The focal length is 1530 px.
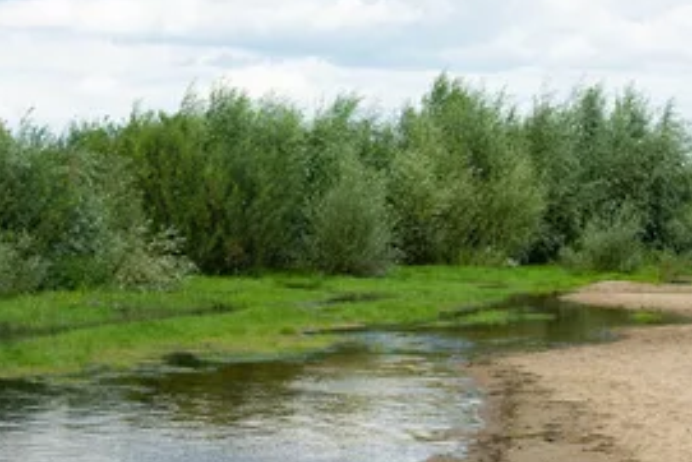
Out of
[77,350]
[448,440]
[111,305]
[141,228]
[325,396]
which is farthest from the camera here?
[141,228]

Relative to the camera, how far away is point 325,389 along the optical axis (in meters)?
20.2

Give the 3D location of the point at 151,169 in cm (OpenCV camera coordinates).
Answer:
(-522, -165, 4095)

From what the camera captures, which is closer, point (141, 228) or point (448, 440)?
point (448, 440)

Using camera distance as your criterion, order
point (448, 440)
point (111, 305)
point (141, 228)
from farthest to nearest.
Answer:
point (141, 228) → point (111, 305) → point (448, 440)

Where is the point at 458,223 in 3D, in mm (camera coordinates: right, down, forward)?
(3446, -240, 47611)

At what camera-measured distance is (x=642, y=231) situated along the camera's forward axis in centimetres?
5080

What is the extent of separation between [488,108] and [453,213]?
6.49 meters

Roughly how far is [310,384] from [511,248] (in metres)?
28.5

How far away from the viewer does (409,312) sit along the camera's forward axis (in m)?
32.5

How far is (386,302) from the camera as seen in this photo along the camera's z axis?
34295 mm

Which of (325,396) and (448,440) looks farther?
(325,396)

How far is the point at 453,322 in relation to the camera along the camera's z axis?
1216 inches

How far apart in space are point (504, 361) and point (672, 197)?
29745mm

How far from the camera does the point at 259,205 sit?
41559mm

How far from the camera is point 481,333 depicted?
28605mm

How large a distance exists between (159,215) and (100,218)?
462 centimetres

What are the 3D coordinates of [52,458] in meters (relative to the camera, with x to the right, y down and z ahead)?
(-2.87, 2.23, 14.88)

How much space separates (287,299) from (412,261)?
13.5 metres

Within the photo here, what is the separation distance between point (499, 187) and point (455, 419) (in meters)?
30.6

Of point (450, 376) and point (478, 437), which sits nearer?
point (478, 437)

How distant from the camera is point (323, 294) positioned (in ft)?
119

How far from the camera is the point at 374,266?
42390 millimetres
